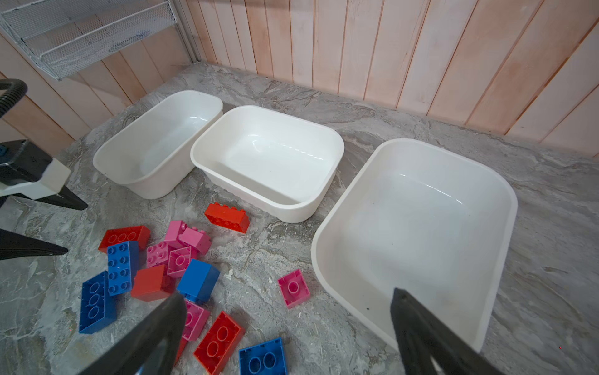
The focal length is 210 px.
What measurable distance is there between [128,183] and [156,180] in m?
0.039

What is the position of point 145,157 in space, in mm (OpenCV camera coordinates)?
(-307, -52, 464)

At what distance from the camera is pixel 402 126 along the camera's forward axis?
42.2cm

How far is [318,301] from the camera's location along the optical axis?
263mm

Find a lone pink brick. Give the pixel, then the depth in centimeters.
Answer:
(293, 288), 26.4 centimeters

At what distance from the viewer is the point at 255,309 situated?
0.268 m

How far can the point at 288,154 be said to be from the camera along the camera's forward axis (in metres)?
0.411

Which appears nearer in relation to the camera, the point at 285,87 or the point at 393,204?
the point at 393,204

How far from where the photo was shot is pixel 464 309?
214mm

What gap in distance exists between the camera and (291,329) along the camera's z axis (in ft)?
0.820

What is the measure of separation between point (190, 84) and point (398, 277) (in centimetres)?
70.2

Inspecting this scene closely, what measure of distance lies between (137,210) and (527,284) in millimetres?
579

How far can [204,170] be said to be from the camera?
330mm

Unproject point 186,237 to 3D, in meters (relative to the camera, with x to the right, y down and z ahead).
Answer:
(-0.143, 0.074, 0.308)

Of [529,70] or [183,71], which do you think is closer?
[529,70]

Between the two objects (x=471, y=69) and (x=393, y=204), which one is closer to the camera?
(x=393, y=204)

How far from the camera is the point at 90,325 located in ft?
0.865

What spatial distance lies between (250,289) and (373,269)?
0.540 feet
